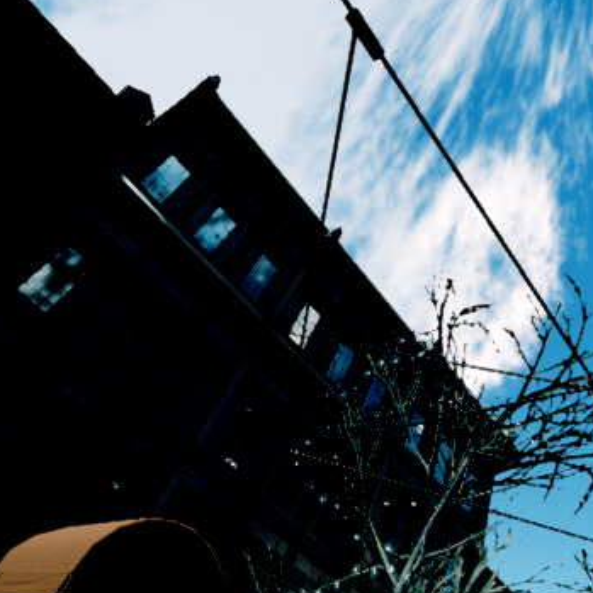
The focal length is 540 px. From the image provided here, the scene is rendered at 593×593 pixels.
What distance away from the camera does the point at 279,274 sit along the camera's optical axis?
48.8ft

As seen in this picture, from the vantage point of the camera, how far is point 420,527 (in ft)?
49.4

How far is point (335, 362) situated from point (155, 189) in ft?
21.3

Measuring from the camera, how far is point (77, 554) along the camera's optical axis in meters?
5.98

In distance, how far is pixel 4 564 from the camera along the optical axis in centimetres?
726

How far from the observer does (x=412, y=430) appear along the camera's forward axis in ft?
53.3

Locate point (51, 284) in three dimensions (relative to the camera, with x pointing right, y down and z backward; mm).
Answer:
(-4405, -210, -10842)

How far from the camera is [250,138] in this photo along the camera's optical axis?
1467 centimetres

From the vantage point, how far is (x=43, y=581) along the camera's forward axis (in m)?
6.03

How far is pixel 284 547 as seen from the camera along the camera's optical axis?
12137mm

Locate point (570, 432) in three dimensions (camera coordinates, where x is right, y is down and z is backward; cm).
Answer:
(538, 264, -989)

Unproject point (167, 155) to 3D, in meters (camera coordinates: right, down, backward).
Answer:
(-2.92, -3.35, -13.62)

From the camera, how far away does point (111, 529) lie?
620cm
